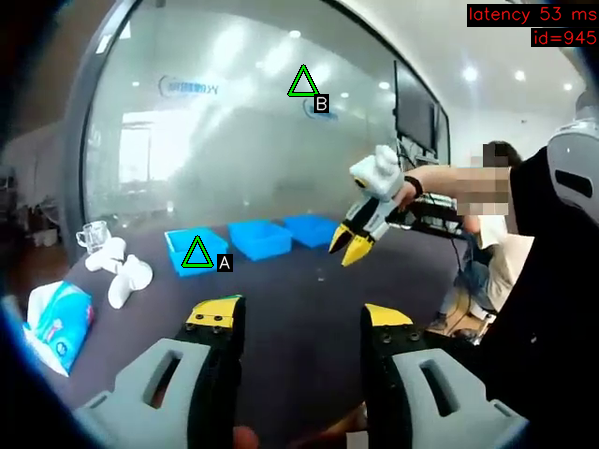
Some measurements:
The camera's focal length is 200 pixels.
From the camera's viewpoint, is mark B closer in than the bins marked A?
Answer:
no
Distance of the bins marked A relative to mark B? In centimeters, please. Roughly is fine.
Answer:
approx. 89 centimetres
